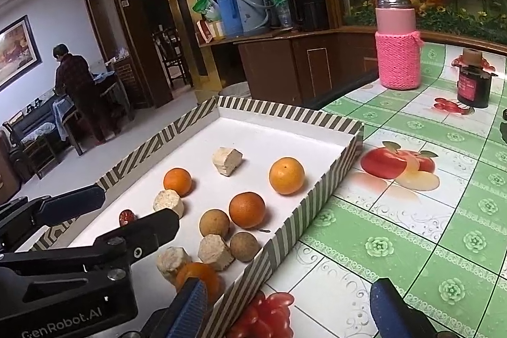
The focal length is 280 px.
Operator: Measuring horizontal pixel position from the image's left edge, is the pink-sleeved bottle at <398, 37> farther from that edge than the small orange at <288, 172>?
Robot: Yes.
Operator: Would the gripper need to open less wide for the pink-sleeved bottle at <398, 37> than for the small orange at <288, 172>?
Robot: No.
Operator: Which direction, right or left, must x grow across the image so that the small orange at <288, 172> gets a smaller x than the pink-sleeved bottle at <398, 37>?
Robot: Right.
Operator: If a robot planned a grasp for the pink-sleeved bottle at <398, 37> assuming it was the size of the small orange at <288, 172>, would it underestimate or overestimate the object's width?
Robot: Underestimate.
